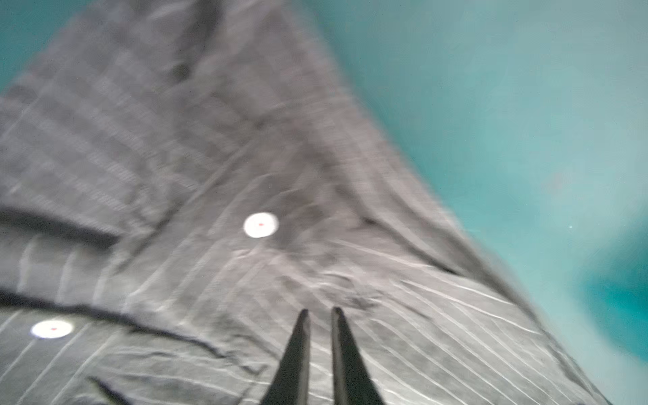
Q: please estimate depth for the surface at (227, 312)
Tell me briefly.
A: Maybe 12.7 cm.
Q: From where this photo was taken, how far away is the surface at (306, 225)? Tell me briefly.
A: Looks like 12.3 cm.
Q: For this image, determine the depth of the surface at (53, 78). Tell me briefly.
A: Approximately 7.9 cm.
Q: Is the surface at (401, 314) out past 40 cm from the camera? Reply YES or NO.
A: NO
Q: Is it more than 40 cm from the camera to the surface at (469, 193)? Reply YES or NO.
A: NO
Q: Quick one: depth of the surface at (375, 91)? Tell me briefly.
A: Close to 10.9 cm.
